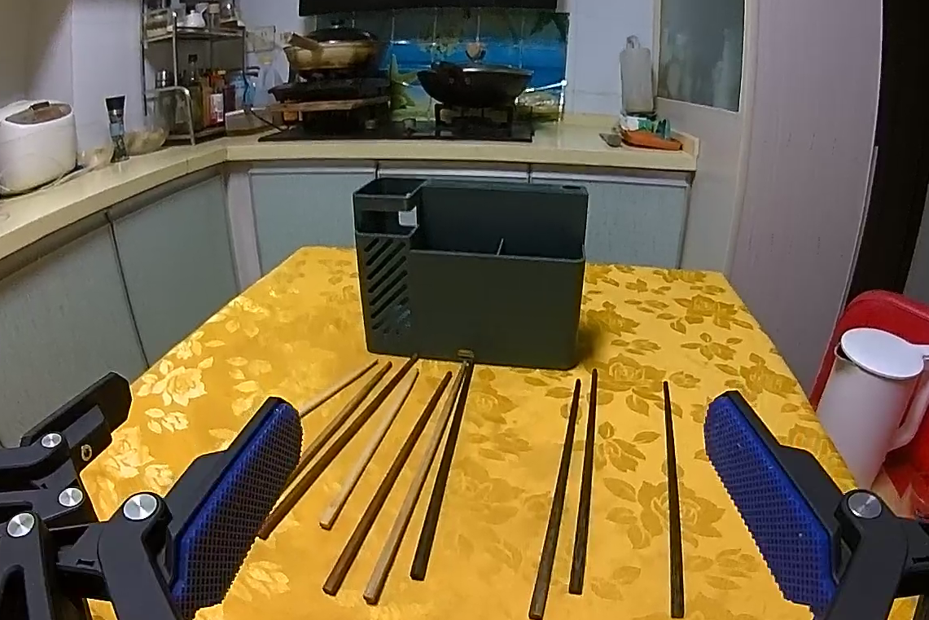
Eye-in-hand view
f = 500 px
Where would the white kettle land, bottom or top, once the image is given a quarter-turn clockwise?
Bottom.

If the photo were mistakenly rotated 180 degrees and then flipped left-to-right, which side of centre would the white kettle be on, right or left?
Right.

